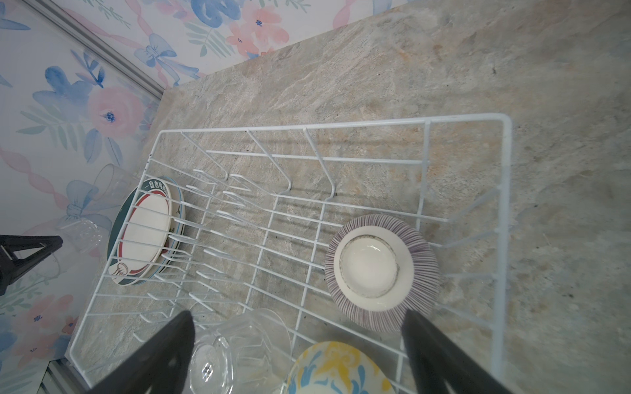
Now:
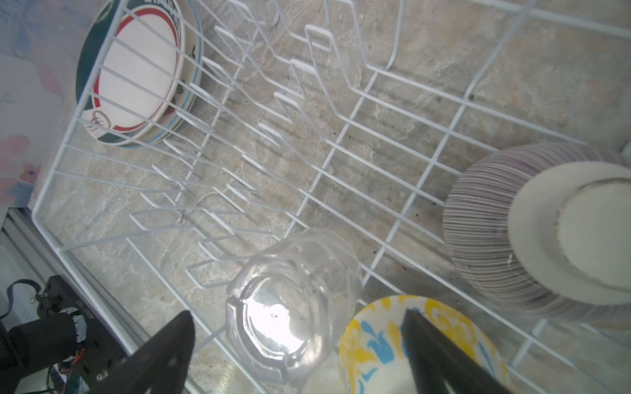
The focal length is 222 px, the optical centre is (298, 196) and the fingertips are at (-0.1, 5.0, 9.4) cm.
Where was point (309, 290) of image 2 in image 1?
[217, 346]
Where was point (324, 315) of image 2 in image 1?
[227, 361]
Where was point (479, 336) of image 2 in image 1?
[363, 360]
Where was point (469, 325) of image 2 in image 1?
[356, 354]
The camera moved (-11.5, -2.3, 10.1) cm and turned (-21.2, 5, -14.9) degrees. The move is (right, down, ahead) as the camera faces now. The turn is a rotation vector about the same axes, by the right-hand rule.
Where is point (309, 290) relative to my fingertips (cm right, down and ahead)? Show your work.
Match in image 1: (217, 346)
Lens distortion: small
Corrected for the turn = (217, 346) rotated by (21.2, -5, 14.9) degrees = (185, 227)
Disparity in x = 185 − 309 = -124 px
Pixels from centre = 185 − 298 = -113 px
Depth = (focal length × move right − pixels from centre × move ahead) / disparity = (222 × (-11.5) − (-113) × 10.1) / (-124) = (-2553 − (-1141.3)) / (-124) = -1411.7 / (-124) = 11.4 cm
Right of the camera ≈ 0.5 cm
Down from the camera ≈ 4.5 cm
Offset = (right, down, depth) − fingertips = (0.5, 4.5, 11.4) − (-0.1, 5.0, 9.4) = (0.6, -0.5, 2.0) cm
Between the fingers? no
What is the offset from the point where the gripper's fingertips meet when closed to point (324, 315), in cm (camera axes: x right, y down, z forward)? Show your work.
Match in image 1: (227, 361)
Lens distortion: small
Corrected for the turn = (227, 361) rotated by (21.2, -5, 14.9) degrees = (193, 240)
Disparity in x = 193 − 324 = -131 px
Pixels from centre = 193 − 298 = -105 px
Depth = (focal length × move right − pixels from centre × move ahead) / disparity = (222 × (-11.5) − (-105) × 10.1) / (-131) = (-2553 − (-1060.5)) / (-131) = -1492.5 / (-131) = 11.4 cm
Right of the camera ≈ 1.4 cm
Down from the camera ≈ 5.7 cm
Offset = (right, down, depth) − fingertips = (1.4, 5.7, 11.4) − (-0.1, 5.0, 9.4) = (1.5, 0.7, 2.0) cm
Between the fingers? maybe
